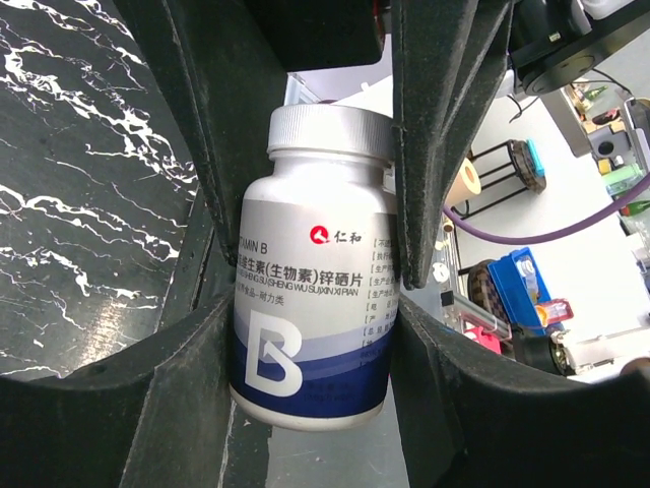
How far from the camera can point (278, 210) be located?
0.337ft

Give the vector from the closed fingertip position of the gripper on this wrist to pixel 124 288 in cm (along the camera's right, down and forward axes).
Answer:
(-18.5, 2.1, 23.4)

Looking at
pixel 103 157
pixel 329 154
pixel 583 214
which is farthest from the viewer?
pixel 583 214

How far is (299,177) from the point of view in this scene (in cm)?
10.5

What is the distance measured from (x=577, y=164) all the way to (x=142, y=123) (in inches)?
103.75

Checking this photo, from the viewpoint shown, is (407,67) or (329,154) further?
(329,154)

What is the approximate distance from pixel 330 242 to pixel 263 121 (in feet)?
0.201

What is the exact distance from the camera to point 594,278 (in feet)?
6.840

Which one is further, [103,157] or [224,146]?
[103,157]

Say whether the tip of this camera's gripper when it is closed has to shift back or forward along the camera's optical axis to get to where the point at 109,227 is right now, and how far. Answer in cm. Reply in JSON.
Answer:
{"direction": "forward", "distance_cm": 24.3}

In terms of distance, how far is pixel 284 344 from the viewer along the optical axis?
103 mm

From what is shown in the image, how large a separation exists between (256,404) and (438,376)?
2.03 inches

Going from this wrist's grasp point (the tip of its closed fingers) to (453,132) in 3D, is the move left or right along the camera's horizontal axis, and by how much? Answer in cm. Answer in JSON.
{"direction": "right", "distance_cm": 4.3}

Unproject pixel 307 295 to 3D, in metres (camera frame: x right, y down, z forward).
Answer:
(-0.003, 0.012, 0.101)

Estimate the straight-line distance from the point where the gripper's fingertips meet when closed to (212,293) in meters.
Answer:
0.325

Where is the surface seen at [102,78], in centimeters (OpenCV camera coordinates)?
(-24.3, -19.0, 44.3)

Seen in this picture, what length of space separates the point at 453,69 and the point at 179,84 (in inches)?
2.70

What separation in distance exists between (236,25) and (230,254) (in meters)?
0.070

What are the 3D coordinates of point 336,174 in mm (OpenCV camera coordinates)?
(5, -19, 104)

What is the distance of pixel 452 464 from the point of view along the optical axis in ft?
0.242

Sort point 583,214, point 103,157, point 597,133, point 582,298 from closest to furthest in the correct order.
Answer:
point 103,157 < point 597,133 < point 582,298 < point 583,214

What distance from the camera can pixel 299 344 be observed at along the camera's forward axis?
0.103 m

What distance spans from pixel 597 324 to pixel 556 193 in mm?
824

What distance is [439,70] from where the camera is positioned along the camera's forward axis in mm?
83

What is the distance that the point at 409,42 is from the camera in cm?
8.2

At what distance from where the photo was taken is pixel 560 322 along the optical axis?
1339 millimetres

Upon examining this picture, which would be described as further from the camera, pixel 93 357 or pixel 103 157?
pixel 103 157
